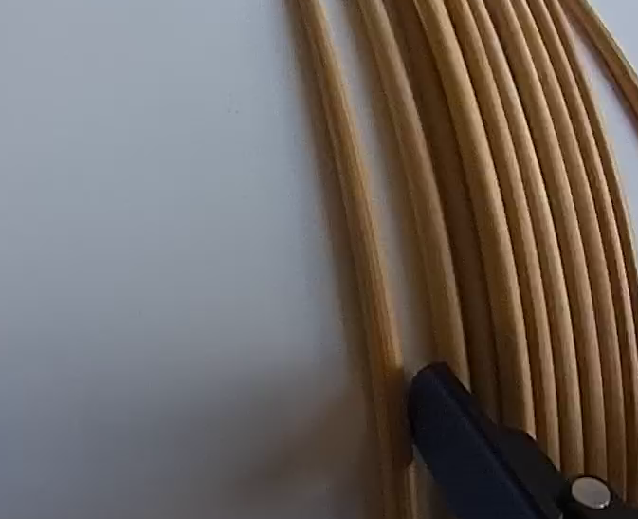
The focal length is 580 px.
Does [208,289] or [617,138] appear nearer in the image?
[208,289]

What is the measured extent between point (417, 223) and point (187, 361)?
6.1cm

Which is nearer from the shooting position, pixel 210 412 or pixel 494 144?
pixel 210 412

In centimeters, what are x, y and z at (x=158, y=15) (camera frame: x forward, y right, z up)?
(13.7, -4.0, 6.3)

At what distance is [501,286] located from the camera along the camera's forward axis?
0.132 metres

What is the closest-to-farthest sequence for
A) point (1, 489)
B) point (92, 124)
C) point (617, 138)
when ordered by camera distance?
point (1, 489) < point (92, 124) < point (617, 138)

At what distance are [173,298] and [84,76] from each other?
2.35 inches

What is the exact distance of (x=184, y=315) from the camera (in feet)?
0.391

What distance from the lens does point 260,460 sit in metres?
0.115

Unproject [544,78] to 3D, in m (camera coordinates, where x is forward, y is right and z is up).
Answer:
(0.155, 0.068, 0.049)

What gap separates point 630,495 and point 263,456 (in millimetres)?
98

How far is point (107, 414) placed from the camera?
0.110m

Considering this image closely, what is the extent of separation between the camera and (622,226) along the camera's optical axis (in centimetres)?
14.8

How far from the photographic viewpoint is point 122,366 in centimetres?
11.4

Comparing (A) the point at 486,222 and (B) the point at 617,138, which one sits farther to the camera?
(B) the point at 617,138

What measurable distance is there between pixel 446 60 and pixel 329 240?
6.0cm

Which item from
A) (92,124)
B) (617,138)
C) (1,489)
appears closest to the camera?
(1,489)

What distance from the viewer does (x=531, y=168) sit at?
0.471ft

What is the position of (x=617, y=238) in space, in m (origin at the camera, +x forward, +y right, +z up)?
(0.145, 0.083, 0.004)

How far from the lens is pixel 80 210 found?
0.120 meters

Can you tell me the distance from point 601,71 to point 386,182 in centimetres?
9.2

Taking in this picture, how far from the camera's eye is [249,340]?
12.1 cm
